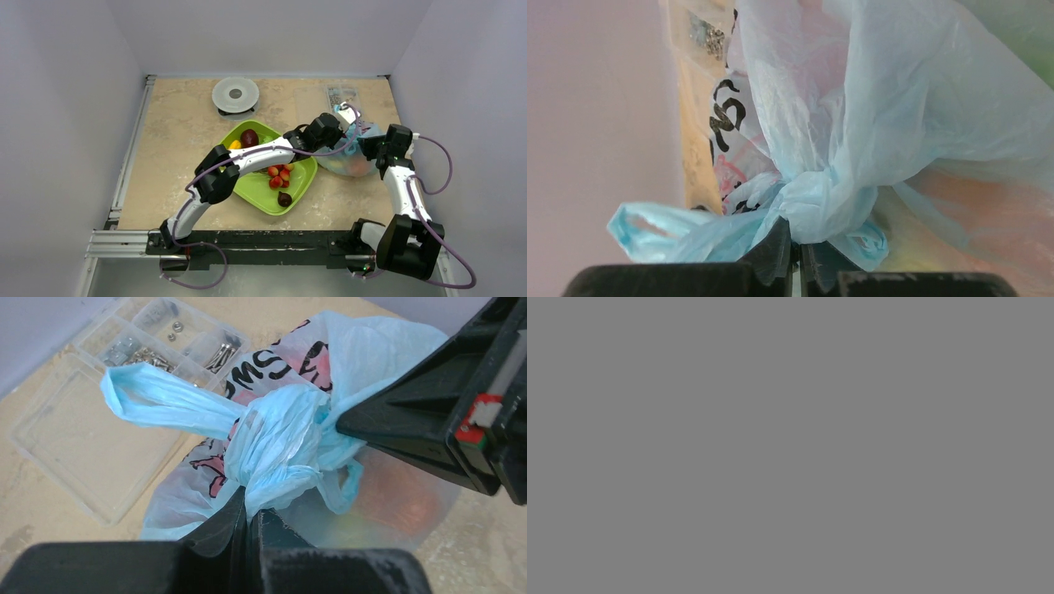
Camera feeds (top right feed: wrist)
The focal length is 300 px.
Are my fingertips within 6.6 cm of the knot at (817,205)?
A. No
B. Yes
B. Yes
